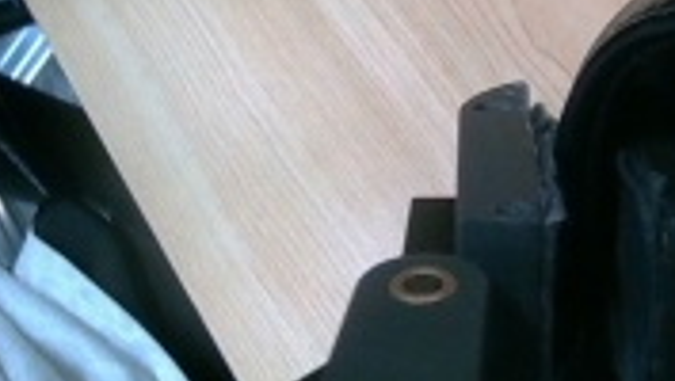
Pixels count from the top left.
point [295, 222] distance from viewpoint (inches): 8.4
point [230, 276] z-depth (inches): 9.0
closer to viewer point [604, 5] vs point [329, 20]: point [604, 5]
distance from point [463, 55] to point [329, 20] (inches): 1.6
